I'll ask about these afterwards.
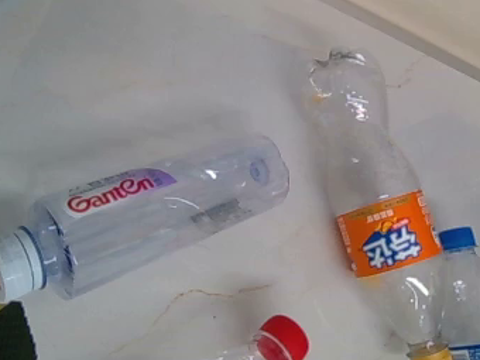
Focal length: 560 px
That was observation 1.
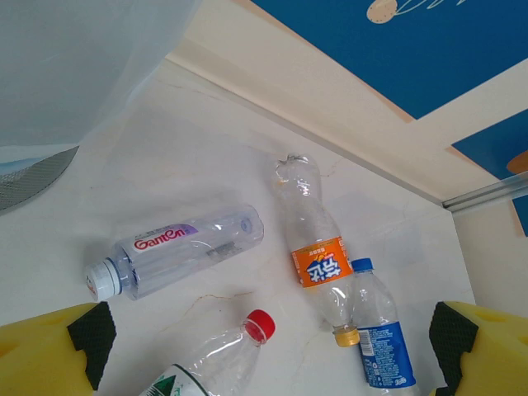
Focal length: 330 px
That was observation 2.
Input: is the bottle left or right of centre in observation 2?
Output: Left
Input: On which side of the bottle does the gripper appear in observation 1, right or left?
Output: Right
